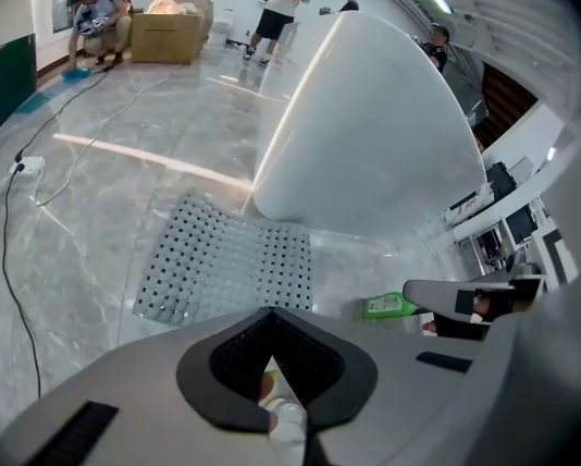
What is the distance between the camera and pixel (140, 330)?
258 mm.
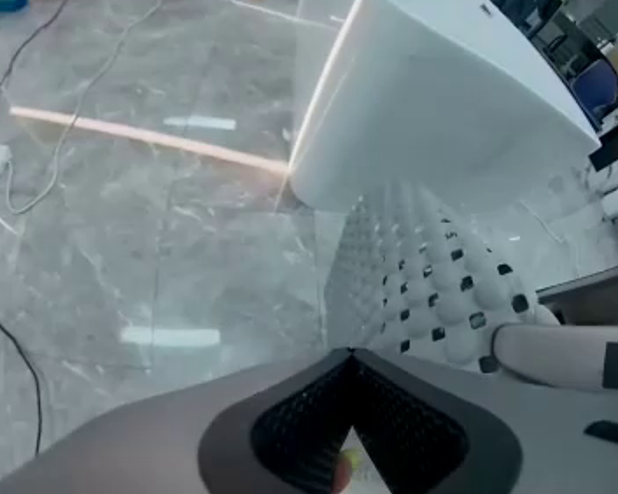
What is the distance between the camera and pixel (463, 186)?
653 mm.
